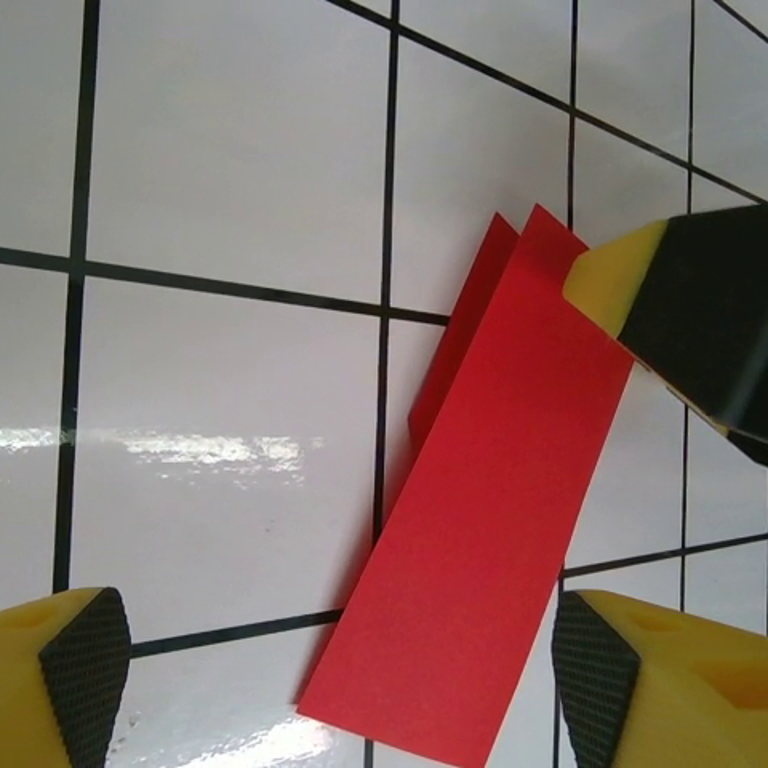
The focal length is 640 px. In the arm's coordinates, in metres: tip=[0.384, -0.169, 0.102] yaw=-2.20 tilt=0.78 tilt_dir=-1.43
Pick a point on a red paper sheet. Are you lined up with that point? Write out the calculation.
Red paper sheet: at (418, 671)
Spot straight below the gripper: (139, 528)
Gap right in the image ≈ 0.094 m
Gap up in the image ≈ -0.056 m
Image right, in the arm's axes = (cos(yaw), sin(yaw)) = (cos(-2.20), sin(-2.20)) = (-0.589, -0.808)
Image up, in the arm's axes = (-sin(yaw), cos(yaw)) = (0.808, -0.589)
Move = gap right × image right + gap up × image up = 0.094 × (-0.589, -0.808) + (-0.056) × (0.808, -0.589) = (-0.101, -0.043) m
Goal = tip + move = (0.384, -0.169) + (-0.101, -0.043) = (0.283, -0.212) m
Distance to move = √((-0.101)² + (-0.043)²) = 0.110 m
Lined up (within 0.02 m)? 0.110 ≥ 0.02, so no
